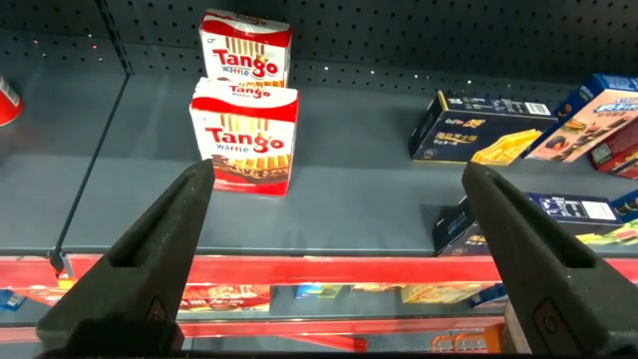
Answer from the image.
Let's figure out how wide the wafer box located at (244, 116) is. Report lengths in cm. It's about 10.0 cm across.
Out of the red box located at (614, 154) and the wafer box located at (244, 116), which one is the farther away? The red box is deeper.
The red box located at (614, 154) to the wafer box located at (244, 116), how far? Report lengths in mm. Straight line: 602 mm.
